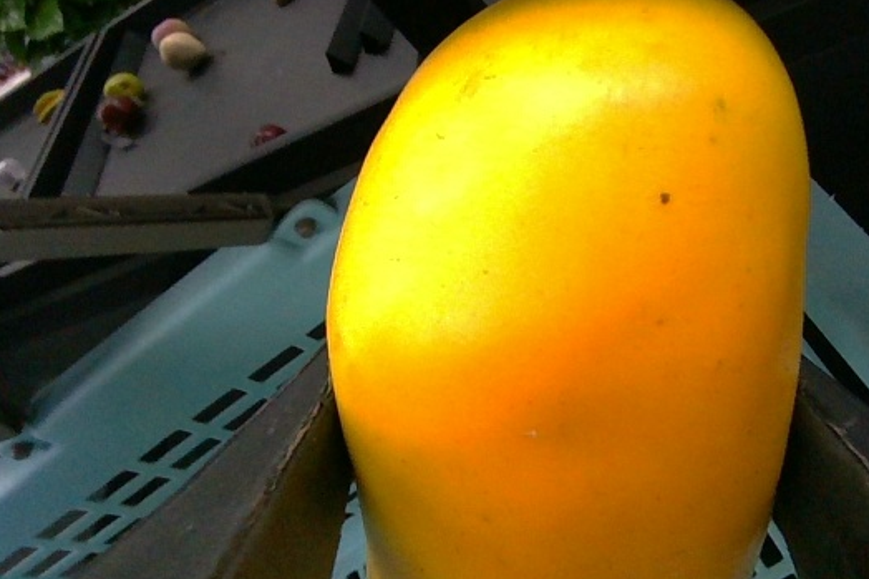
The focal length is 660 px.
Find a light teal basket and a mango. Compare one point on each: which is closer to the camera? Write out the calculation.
Light teal basket: at (138, 374), depth ~ 23.9 cm
Mango: at (576, 284), depth ~ 6.4 cm
Compare the depths: 6.4 < 23.9
Answer: mango
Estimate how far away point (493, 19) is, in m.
0.077
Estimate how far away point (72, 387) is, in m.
0.242
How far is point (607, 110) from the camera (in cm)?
6.5
